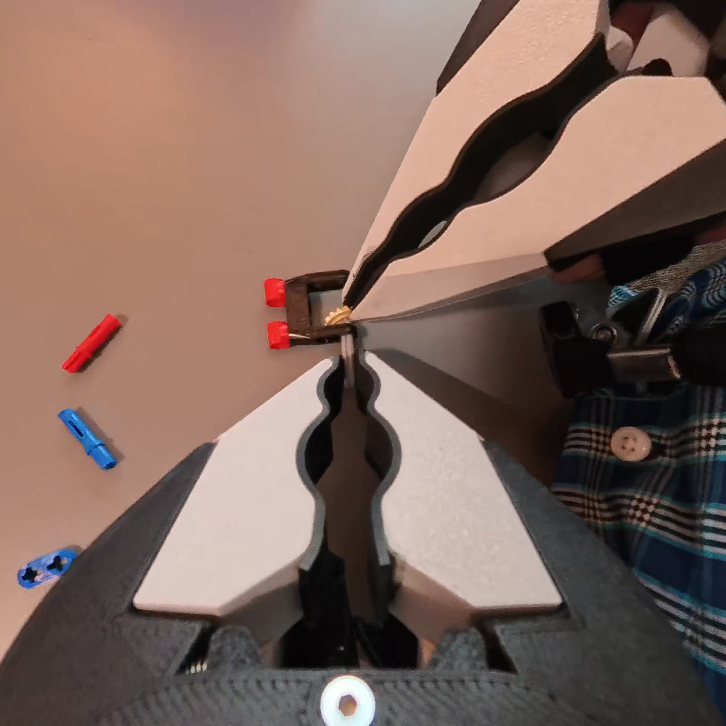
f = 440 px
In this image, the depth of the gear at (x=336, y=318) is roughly 0.15 m.
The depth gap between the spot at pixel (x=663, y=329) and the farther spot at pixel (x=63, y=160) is 0.03 m.
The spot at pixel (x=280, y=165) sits 0.18 m from the camera.
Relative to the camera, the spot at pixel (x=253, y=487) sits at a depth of 0.08 m.
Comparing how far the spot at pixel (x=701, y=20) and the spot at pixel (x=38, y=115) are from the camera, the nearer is the spot at pixel (x=701, y=20).
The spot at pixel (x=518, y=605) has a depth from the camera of 0.06 m.
